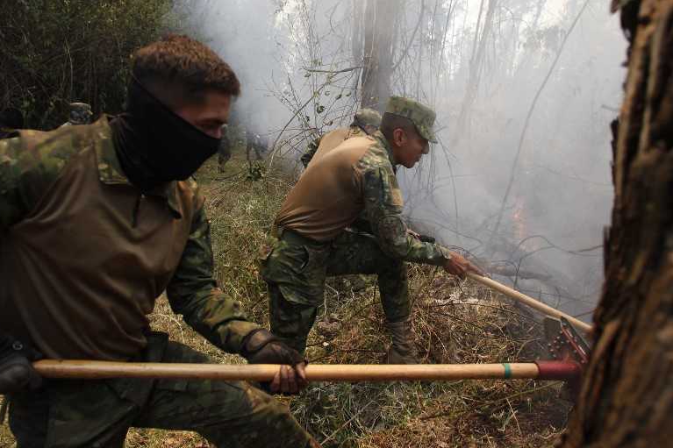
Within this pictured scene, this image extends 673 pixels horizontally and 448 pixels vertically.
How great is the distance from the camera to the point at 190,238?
6.93ft

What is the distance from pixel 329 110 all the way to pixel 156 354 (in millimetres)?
5334

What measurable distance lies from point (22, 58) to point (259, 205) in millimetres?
4064

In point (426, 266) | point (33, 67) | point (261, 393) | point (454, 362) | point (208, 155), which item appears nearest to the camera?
point (208, 155)

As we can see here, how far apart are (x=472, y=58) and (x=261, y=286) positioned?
811 centimetres

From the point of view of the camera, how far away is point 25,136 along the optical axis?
161cm

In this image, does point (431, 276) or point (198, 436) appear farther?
point (431, 276)

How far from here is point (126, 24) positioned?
8.49m

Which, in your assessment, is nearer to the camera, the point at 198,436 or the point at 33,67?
the point at 198,436

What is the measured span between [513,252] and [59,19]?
788 cm

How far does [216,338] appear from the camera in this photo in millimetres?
2148

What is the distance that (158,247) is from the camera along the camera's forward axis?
187 centimetres

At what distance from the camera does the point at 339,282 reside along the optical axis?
16.2ft

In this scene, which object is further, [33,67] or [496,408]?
[33,67]

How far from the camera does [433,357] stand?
3876 millimetres

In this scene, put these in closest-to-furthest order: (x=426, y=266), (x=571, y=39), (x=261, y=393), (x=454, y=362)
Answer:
1. (x=261, y=393)
2. (x=454, y=362)
3. (x=426, y=266)
4. (x=571, y=39)

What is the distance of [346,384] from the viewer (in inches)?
135

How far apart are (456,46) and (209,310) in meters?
15.4

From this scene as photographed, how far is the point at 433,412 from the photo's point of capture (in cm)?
317

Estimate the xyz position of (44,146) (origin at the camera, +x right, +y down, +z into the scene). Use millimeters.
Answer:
(-1050, -277, 1602)

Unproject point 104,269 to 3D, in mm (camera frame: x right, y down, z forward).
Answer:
(-868, 170, 1705)

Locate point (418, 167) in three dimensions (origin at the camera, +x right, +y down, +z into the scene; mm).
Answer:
(1344, -956, 7782)

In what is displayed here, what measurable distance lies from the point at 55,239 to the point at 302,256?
1.86 metres
